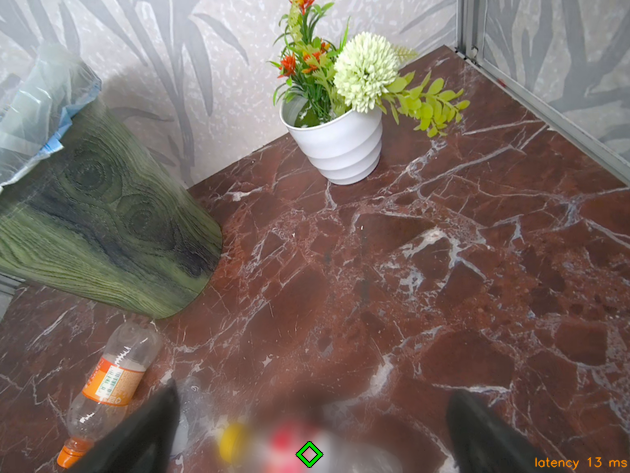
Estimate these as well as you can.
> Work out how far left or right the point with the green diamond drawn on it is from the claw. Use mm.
Centering the tool tip on the point with the green diamond drawn on it calls for a sideways translation of 2 mm to the right.
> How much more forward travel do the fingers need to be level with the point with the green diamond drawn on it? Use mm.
Along the gripper's pointing direction, the point with the green diamond drawn on it lies ahead of the fingertips by 59 mm.
